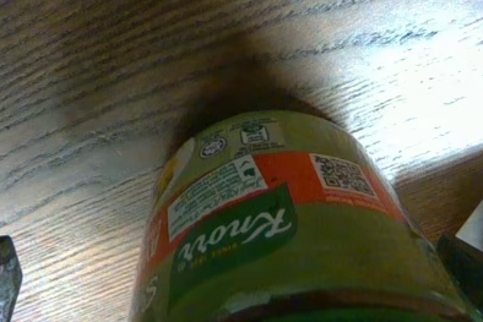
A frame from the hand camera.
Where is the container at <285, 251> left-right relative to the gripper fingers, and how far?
right 10 mm

